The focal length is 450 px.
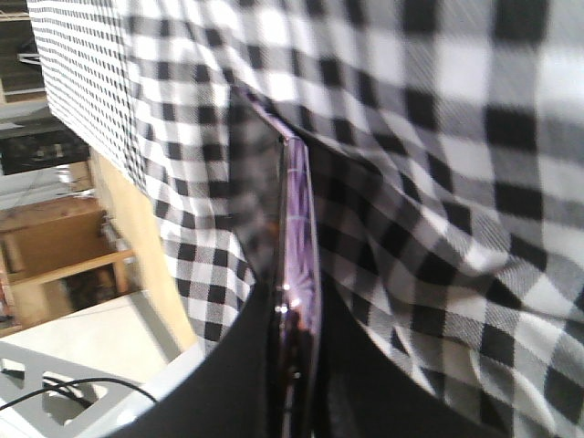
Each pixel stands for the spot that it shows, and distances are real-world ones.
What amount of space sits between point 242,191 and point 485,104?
0.12 metres

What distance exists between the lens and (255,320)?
0.315 ft

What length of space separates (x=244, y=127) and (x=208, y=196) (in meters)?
0.05

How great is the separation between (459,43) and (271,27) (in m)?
0.08

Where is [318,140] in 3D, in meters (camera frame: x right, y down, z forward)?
(0.008, -0.023, 0.163)

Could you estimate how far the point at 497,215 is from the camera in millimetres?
115

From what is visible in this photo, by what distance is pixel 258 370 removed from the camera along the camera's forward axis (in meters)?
0.08

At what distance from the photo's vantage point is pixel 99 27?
0.57m

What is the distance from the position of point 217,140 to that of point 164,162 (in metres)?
0.04

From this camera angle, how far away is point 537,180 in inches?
3.84

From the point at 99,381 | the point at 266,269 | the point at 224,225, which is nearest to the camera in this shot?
the point at 266,269

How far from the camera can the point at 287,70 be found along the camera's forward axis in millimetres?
154

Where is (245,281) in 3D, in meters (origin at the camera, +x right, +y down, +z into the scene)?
(-0.025, 0.040, 0.233)

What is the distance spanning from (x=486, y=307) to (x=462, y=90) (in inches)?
2.60

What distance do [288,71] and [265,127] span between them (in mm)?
26

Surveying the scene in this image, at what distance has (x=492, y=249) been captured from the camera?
124 mm

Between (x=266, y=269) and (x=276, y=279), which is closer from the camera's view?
(x=276, y=279)

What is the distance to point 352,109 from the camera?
0.14 m

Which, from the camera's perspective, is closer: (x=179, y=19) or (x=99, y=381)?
(x=179, y=19)

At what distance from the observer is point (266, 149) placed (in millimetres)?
175

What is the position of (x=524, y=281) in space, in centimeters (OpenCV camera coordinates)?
(6.0, 2.0, 12.0)

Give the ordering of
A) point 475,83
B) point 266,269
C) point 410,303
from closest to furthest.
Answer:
1. point 475,83
2. point 410,303
3. point 266,269
